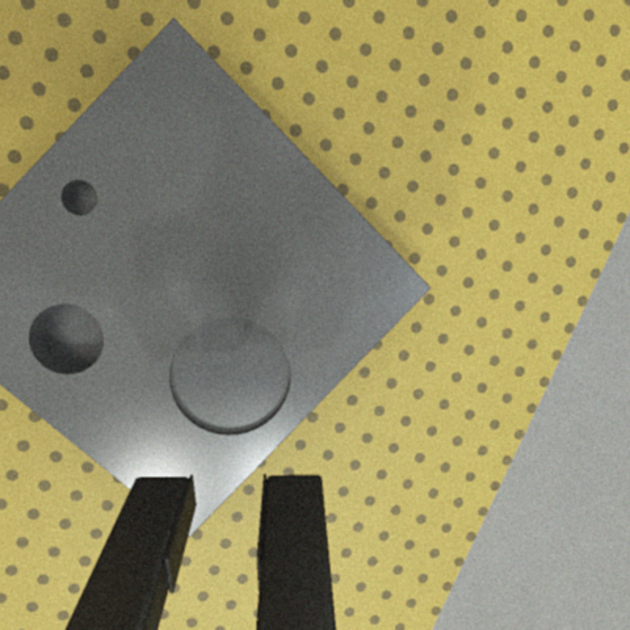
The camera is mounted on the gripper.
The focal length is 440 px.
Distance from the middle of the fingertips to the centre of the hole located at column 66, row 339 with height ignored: 2.5 inches
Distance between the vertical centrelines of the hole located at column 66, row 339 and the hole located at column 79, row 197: 1.8 inches
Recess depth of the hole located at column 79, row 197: 0.3 inches
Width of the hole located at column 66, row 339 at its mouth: 0.9 inches
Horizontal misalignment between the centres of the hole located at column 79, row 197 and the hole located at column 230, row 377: 3.0 inches
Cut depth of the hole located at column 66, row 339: 0.5 inches
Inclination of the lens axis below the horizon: 78°
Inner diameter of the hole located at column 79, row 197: 0.4 inches
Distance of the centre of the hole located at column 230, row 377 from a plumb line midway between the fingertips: 0.6 inches
